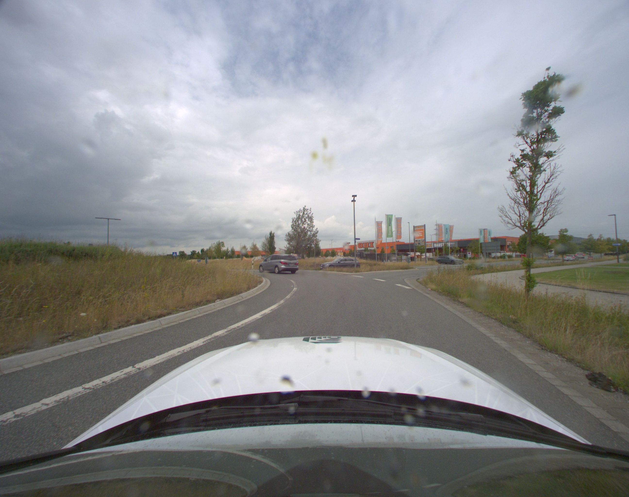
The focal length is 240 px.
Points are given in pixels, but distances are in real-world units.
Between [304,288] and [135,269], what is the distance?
21.2 feet

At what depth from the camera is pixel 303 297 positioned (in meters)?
8.18

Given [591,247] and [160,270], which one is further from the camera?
[591,247]

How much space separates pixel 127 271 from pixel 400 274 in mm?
17996

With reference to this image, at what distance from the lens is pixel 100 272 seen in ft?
26.4

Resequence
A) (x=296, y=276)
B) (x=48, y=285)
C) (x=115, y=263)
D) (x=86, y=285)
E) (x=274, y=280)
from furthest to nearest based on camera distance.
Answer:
(x=296, y=276) > (x=274, y=280) > (x=115, y=263) > (x=86, y=285) > (x=48, y=285)

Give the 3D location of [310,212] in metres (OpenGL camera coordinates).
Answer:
(-1.53, 6.63, -45.95)

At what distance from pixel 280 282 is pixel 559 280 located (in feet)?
47.5

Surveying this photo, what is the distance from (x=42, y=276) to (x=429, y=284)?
1356cm

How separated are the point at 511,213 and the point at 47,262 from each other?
1540 cm

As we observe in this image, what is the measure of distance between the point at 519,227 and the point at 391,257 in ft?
237

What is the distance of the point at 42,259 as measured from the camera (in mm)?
8252

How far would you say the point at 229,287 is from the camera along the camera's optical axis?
29.3 ft

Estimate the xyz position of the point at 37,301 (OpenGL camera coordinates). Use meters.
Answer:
(-6.42, -1.21, -5.37)

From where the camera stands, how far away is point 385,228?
45.5 m

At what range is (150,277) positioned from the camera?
903cm

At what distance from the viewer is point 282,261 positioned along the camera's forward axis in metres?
18.6

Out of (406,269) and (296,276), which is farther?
(406,269)

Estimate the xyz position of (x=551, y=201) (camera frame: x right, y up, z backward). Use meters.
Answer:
(6.15, 1.19, -6.24)

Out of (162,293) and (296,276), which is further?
(296,276)

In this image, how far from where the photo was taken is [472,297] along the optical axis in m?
7.43

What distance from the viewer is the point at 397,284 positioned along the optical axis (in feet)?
38.1

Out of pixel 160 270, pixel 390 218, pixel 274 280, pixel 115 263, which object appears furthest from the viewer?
pixel 390 218
